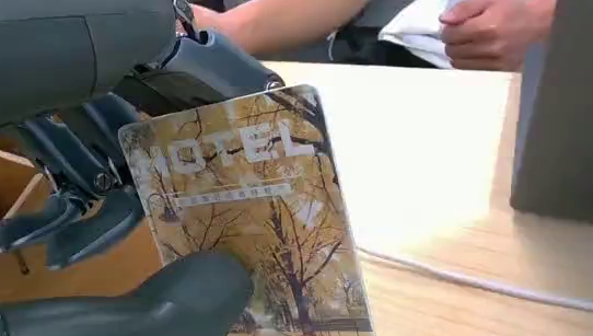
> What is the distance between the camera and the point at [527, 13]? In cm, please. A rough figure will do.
approximately 54 centimeters
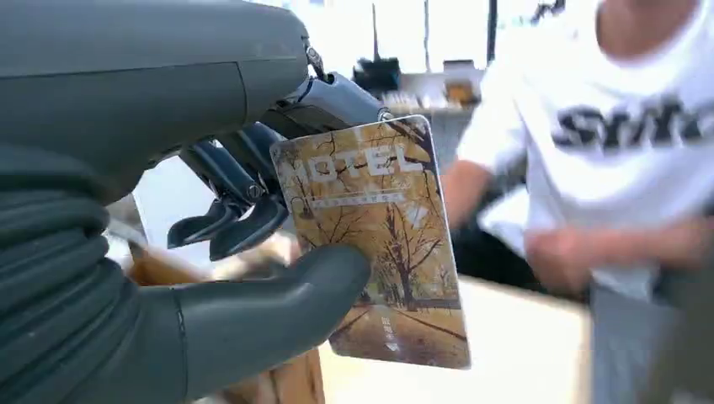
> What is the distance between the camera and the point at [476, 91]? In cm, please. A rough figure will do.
approximately 265 centimeters
